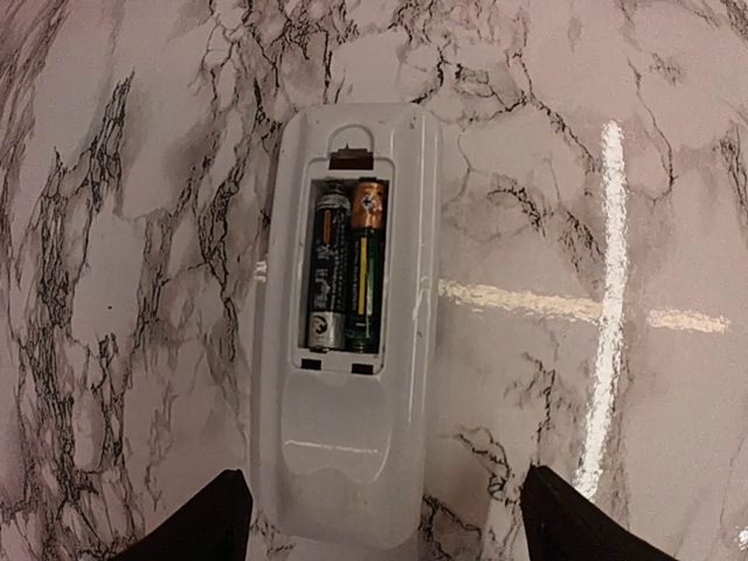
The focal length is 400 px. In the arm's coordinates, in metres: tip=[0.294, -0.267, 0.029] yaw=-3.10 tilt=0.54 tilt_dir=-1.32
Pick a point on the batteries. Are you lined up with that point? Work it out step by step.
Batteries: at (345, 281)
Spot straight below the gripper: (386, 490)
Offset right in the picture ≈ -0.010 m
Offset up in the picture ≈ 0.055 m
Picture right, in the arm's axes = (cos(yaw), sin(yaw)) = (cos(-3.10), sin(-3.10)) = (-0.999, -0.042)
Picture up, in the arm's axes = (-sin(yaw), cos(yaw)) = (0.042, -0.999)
Move = offset right * picture right + offset up * picture up = -0.010 * (-0.999, -0.042) + 0.055 * (0.042, -0.999) = (0.012, -0.055) m
Target = tip + move = (0.294, -0.267) + (0.012, -0.055) = (0.306, -0.322) m
Length of the move = sqrt(0.012^2 + (-0.055)^2) = 0.056 m
Lined up (within 0.02 m)? 0.056 >= 0.02, so no
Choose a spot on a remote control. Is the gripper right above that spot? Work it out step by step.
Remote control: at (351, 456)
Spot straight below the gripper: (386, 490)
Offset right in the picture ≈ -0.009 m
Offset up in the picture ≈ 0.009 m
Picture right, in the arm's axes = (cos(yaw), sin(yaw)) = (cos(-3.10), sin(-3.10)) = (-0.999, -0.042)
Picture up, in the arm's axes = (-sin(yaw), cos(yaw)) = (0.042, -0.999)
Move = offset right * picture right + offset up * picture up = -0.009 * (-0.999, -0.042) + 0.009 * (0.042, -0.999) = (0.009, -0.009) m
Target = tip + move = (0.294, -0.267) + (0.009, -0.009) = (0.303, -0.276) m
Length of the move = sqrt(0.009^2 + (-0.009)^2) = 0.013 m
Lined up (within 0.02 m)? 0.013 < 0.02, so yes
